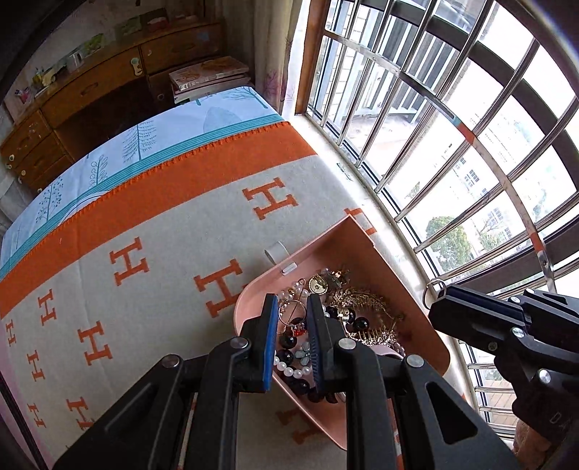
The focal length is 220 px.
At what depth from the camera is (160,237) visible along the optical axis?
0.210 metres

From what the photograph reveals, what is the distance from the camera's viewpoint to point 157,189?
0.231 metres

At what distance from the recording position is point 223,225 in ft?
0.731

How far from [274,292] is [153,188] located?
0.193 m

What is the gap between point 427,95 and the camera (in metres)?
0.346

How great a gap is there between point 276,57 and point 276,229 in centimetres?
50.7

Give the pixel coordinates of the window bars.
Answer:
[434,152]

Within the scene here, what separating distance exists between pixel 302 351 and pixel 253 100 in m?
0.372

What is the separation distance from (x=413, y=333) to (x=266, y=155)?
0.263m

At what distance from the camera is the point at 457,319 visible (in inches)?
3.09

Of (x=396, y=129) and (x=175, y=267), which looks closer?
(x=175, y=267)

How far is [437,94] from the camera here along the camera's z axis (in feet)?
1.059

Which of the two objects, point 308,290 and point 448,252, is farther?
point 448,252

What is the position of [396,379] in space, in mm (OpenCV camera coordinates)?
(39, 48, 62)

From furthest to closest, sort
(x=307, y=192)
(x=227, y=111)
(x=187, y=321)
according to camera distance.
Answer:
(x=227, y=111) > (x=307, y=192) > (x=187, y=321)

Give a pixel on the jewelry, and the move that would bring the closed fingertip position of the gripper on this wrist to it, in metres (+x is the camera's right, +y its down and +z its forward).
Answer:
[347,307], offset (0.054, 0.022, 0.060)

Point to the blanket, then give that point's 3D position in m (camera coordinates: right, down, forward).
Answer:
(163, 224), at (-0.136, -0.023, 0.216)

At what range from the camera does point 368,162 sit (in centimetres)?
69.2

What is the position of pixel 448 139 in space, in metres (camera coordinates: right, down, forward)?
(0.368, -0.245, 0.370)

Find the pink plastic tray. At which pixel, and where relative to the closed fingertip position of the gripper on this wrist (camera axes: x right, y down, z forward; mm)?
[366,246], offset (68, -34, 55)

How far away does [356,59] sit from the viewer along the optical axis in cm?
48.7
